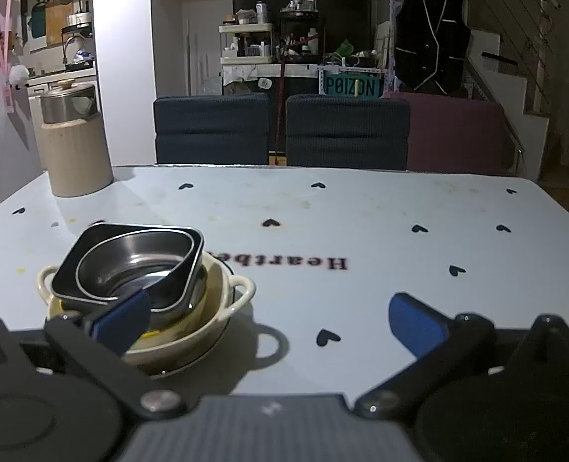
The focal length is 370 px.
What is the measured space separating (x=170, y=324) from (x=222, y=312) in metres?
0.049

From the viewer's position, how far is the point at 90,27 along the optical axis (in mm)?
2051

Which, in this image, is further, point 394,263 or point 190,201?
point 190,201

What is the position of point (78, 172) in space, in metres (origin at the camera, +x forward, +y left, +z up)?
(0.671, 0.427, 0.118)

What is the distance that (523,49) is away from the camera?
1.658m

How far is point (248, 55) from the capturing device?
6.881 feet

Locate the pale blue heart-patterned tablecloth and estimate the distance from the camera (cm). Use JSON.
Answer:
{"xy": [371, 220], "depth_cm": 60.8}

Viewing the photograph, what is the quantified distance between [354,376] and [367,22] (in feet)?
7.716

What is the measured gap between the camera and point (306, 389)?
0.317 metres

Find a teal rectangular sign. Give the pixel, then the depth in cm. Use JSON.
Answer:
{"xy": [352, 86], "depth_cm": 200.7}

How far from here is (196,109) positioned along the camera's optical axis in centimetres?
105.6

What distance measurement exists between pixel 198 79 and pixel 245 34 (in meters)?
0.588

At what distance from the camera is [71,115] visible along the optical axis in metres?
0.619

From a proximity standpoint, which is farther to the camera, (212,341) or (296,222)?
(296,222)

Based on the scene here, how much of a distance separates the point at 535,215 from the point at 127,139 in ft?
7.861

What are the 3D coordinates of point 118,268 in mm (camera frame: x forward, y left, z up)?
(348, 169, -40)

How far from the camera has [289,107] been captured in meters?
1.021

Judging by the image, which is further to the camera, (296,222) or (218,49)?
(218,49)

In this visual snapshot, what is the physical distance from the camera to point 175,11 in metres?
2.162
